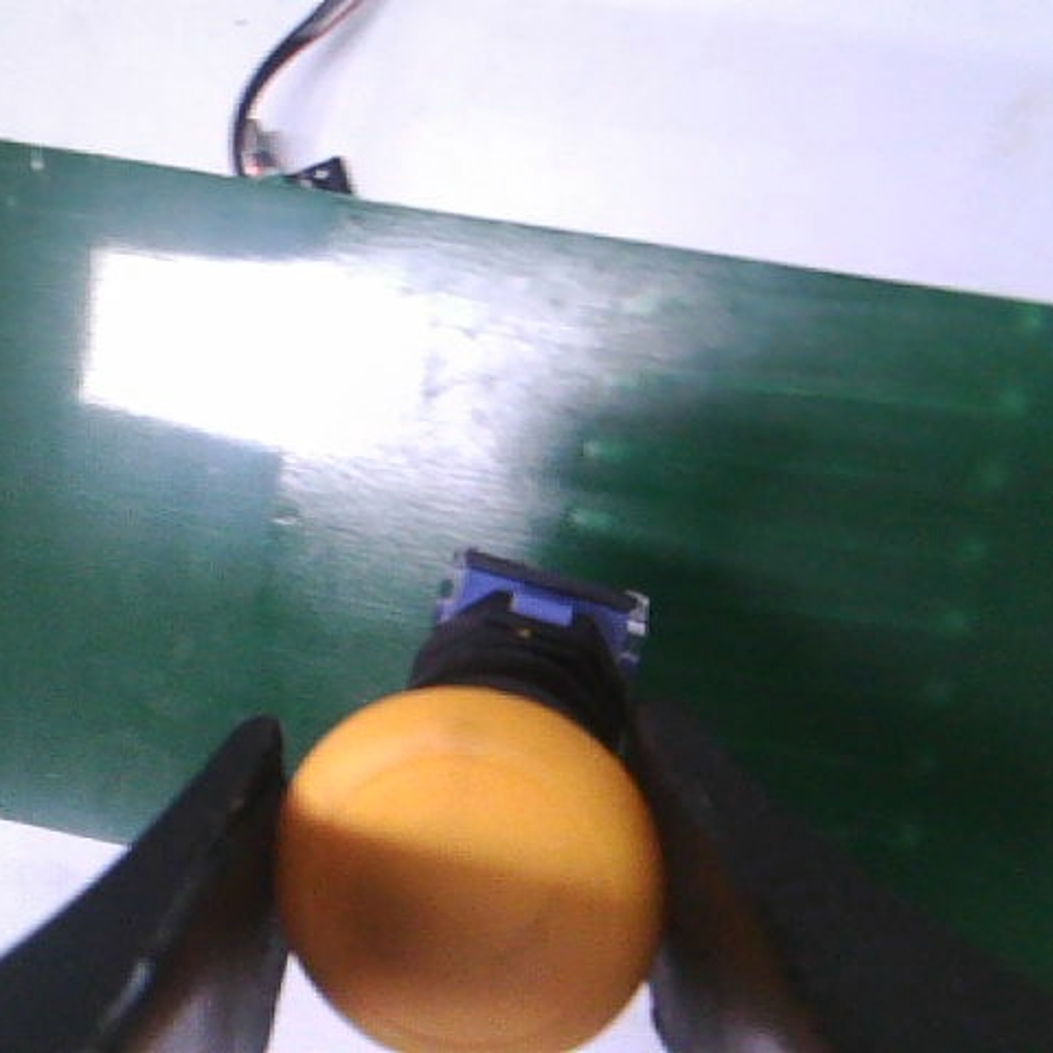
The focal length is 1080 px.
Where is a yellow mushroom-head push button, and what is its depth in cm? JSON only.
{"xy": [470, 867], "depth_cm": 9.2}
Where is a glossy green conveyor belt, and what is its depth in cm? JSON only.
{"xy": [130, 448], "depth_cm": 23.6}
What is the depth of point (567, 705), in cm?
11.4
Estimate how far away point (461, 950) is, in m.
0.092
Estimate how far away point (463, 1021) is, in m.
0.092
